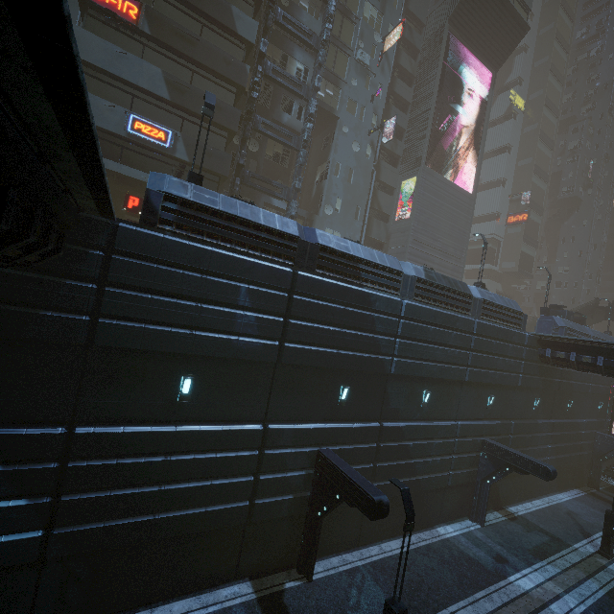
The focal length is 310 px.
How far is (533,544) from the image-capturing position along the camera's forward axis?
17.3 metres

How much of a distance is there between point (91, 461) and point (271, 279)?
780 cm

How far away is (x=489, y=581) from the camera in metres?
13.9

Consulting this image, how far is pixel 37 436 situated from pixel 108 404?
1.70 m

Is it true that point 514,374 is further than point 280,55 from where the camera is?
No

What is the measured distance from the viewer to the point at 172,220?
392 inches

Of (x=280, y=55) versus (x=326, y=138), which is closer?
(x=280, y=55)

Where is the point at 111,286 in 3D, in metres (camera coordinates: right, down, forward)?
(-5.75, -0.61, 9.05)

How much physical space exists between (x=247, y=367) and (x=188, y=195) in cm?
634

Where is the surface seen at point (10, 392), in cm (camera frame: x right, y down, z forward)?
(-781, 226, 807)

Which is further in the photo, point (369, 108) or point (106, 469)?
point (369, 108)

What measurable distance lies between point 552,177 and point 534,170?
17475 mm

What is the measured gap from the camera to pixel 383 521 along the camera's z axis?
50.0ft

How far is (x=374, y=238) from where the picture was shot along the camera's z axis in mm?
31938

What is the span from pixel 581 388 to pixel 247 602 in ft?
96.3

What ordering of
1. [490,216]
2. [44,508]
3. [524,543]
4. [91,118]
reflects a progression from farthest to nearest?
[490,216] → [524,543] → [44,508] → [91,118]

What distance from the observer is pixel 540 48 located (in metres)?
53.8

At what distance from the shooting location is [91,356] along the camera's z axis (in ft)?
29.2

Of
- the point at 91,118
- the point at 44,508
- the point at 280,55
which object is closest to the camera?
the point at 91,118

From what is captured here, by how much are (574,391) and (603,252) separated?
182 ft

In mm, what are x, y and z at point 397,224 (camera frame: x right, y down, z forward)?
(9468, -8667, 32062)

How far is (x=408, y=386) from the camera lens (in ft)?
51.1

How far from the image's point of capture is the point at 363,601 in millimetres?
11711
